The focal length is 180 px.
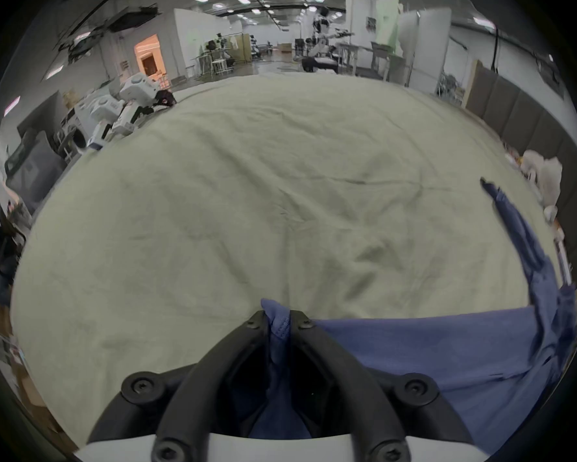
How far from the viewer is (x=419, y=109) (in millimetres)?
357

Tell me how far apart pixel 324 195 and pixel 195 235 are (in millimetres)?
117

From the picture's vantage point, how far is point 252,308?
0.355 feet

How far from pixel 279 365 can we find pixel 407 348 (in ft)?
0.28

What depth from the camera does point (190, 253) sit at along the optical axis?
132 millimetres

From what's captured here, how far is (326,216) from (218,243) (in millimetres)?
88

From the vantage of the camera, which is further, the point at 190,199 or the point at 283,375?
the point at 190,199

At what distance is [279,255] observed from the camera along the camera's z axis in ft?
0.42

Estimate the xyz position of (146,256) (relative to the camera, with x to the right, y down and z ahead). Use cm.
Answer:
(-12.7, 2.3, 13.2)

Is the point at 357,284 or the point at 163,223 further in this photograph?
the point at 163,223

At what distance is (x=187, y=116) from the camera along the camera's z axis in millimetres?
330

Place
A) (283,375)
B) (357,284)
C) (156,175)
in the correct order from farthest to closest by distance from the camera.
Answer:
(156,175), (357,284), (283,375)

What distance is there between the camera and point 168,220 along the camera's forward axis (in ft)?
0.50

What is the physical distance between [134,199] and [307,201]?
215 mm

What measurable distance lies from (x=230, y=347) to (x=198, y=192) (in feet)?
0.50

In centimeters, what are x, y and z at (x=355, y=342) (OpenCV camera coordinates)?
(4.3, 7.0, 9.8)

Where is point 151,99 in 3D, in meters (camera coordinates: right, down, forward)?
(-0.433, -0.428, 0.379)

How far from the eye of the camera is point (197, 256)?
0.13 m

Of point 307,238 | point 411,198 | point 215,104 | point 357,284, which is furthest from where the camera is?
point 215,104

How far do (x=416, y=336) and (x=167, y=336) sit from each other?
171mm

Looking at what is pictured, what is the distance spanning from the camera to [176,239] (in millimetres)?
140

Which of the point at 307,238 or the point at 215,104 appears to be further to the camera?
the point at 215,104

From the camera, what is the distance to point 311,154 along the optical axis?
19.9 centimetres
